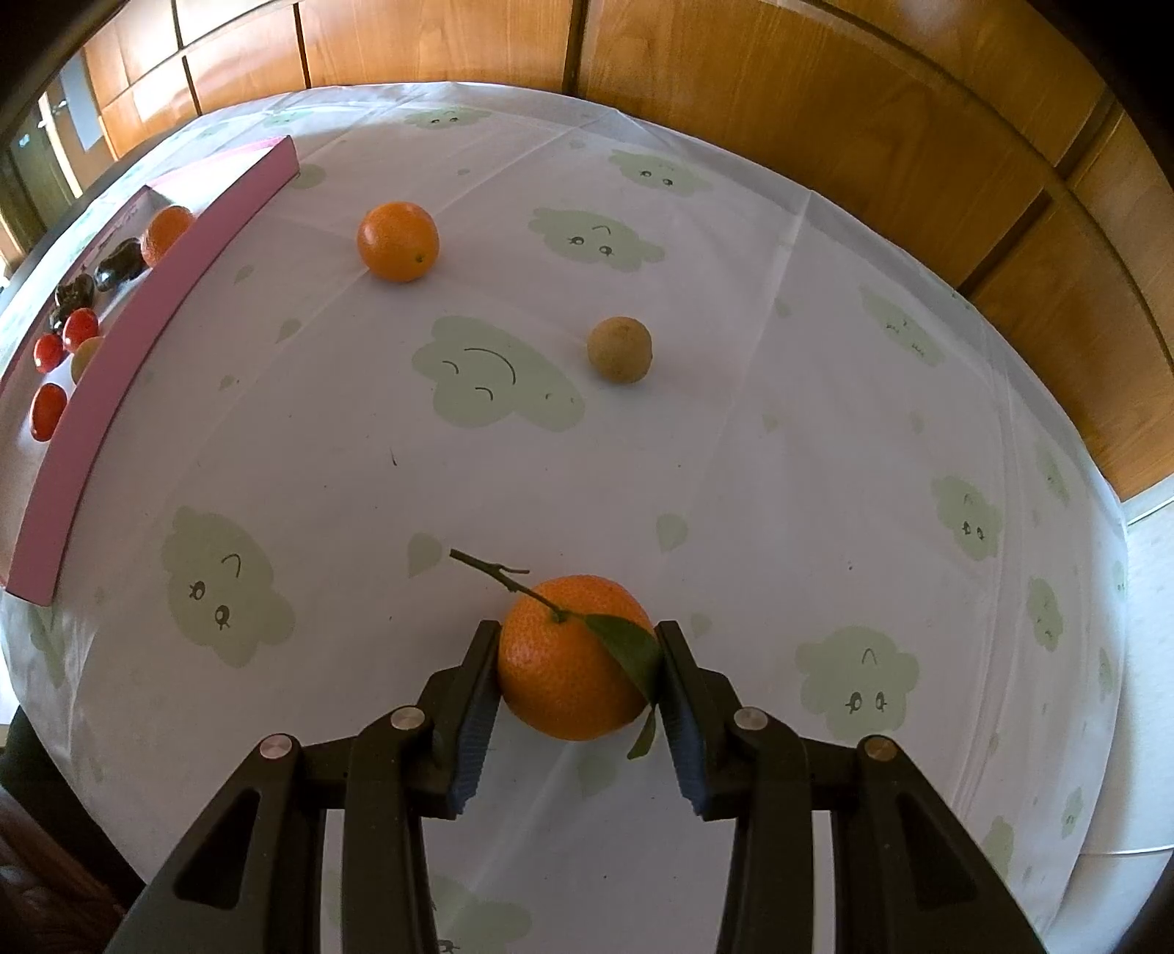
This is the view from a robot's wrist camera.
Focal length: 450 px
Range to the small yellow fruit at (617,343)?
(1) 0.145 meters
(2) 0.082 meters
1

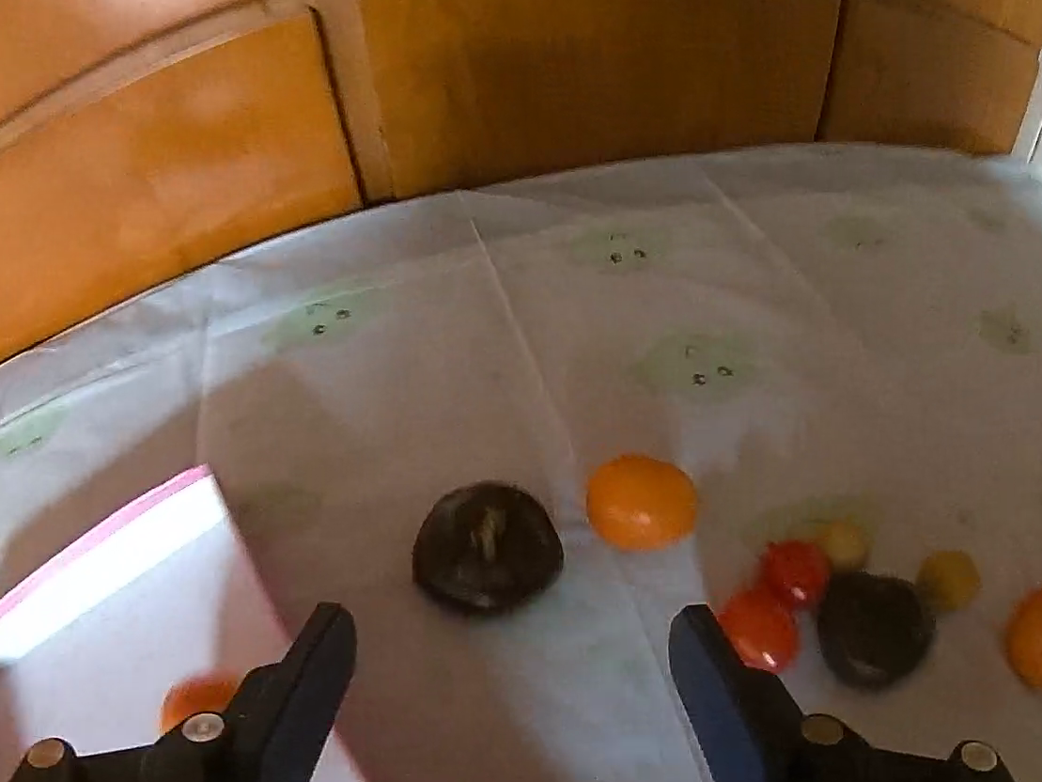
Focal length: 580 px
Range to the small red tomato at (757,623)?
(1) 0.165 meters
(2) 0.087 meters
1

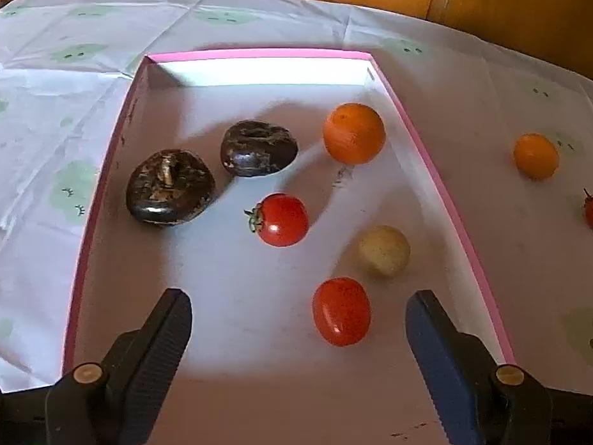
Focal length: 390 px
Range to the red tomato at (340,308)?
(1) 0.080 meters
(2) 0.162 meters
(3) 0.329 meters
2

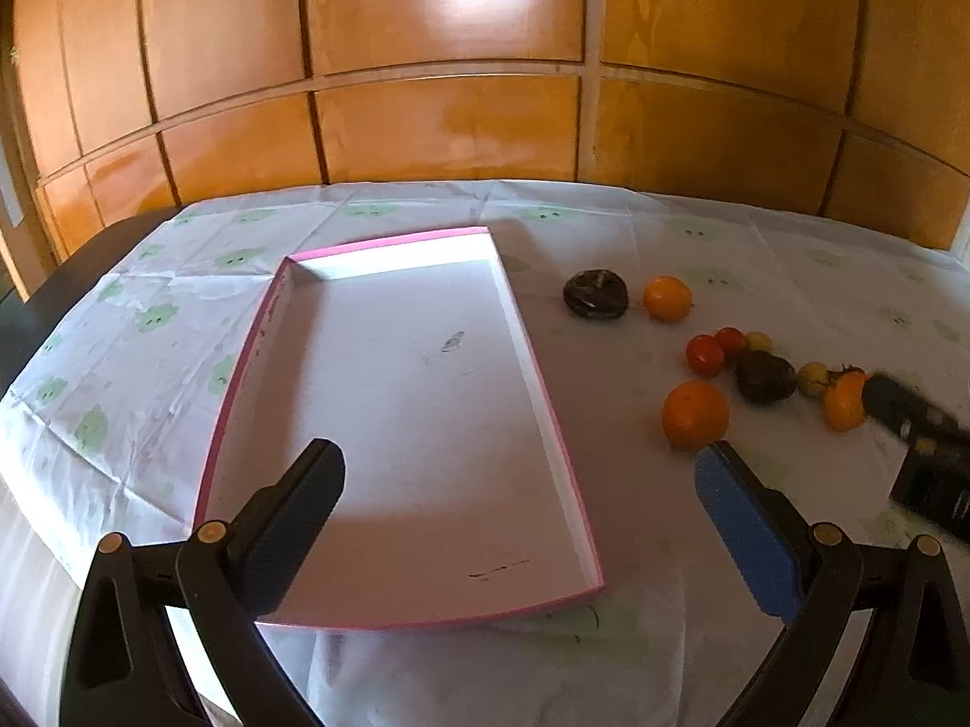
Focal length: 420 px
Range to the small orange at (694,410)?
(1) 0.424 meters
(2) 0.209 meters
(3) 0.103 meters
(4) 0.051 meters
2

